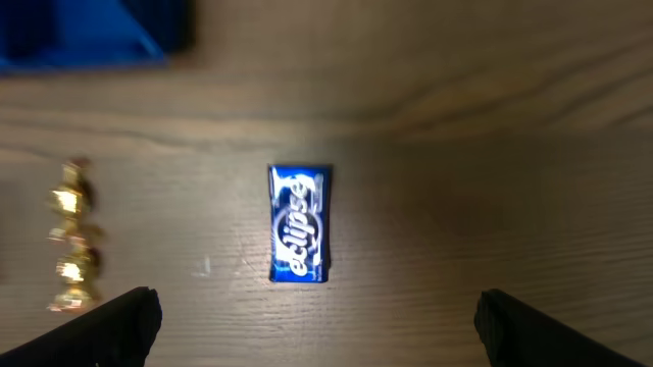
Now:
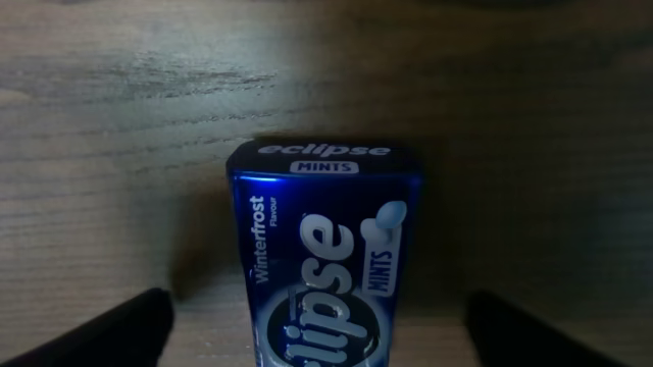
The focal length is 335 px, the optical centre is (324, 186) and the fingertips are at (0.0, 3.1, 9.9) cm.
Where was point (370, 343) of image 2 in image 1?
[316, 235]
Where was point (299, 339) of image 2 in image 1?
[288, 233]
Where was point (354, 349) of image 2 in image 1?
[310, 238]
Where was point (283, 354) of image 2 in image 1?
[282, 240]
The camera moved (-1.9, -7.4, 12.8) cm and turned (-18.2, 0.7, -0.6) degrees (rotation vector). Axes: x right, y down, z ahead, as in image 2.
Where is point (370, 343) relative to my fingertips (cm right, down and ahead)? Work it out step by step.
Same point in image 1: (316, 235)
Lens distortion: small
With the camera's turn undone = (316, 235) rotated by (18.2, -0.7, 0.6) degrees = (312, 128)
Parallax in y = 128 - 343 = -215 px
Pixels from centre = 128 - 186 = -58 px
Depth = (focal length · move down - pixels from centre · move ahead) / parallax = (335 · (-7.4) - (-58) · 12.8) / (-215) = (-2479 - (-742.4)) / (-215) = -1736.6 / (-215) = 8.1 cm
Right of the camera = (x - centre x) · depth / focal length = (370 - 324) · 8.1 / 335 = 1.1 cm
Down from the camera = (y - centre y) · depth / focal length = (343 - 186) · 8.1 / 335 = 3.8 cm
From the fingertips = (right, down, depth) - fingertips = (1.1, 3.8, 8.1) - (0.0, 3.1, 9.9) = (1.1, 0.7, -1.8) cm
Is that point where the fingertips would close? yes
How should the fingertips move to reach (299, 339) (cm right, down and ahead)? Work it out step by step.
Same point in image 1: (288, 233)
Lens distortion: small
With the camera's turn undone = (288, 233) rotated by (18.2, -0.7, 0.6) degrees = (284, 125)
Parallax in y = 125 - 339 = -214 px
Pixels from centre = 125 - 186 = -61 px
Depth = (focal length · move down - pixels from centre · move ahead) / parallax = (335 · (-7.4) - (-61) · 12.8) / (-214) = (-2479 - (-780.8)) / (-214) = -1698.2 / (-214) = 7.9 cm
Right of the camera = (x - centre x) · depth / focal length = (299 - 324) · 7.9 / 335 = -0.6 cm
Down from the camera = (y - centre y) · depth / focal length = (339 - 186) · 7.9 / 335 = 3.6 cm
From the fingertips = (right, down, depth) - fingertips = (-0.6, 3.6, 7.9) - (0.0, 3.1, 9.9) = (-0.6, 0.5, -2.0) cm
Is that point where the fingertips would close? yes
